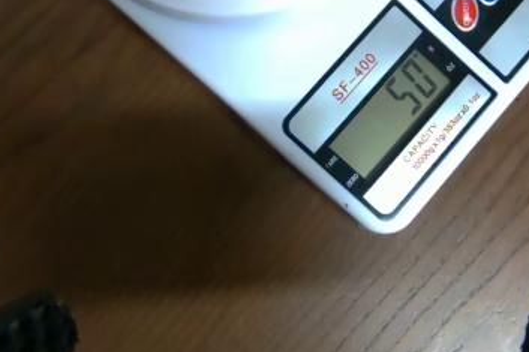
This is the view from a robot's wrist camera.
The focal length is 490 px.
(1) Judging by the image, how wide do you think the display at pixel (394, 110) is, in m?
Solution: 0.019 metres
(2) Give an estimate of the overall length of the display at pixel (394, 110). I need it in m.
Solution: 0.050 metres
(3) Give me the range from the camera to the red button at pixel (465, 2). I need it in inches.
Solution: 7.4 inches
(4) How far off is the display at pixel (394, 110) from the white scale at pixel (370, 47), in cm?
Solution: 2.5 centimetres
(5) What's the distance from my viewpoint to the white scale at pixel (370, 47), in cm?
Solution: 18.2 centimetres
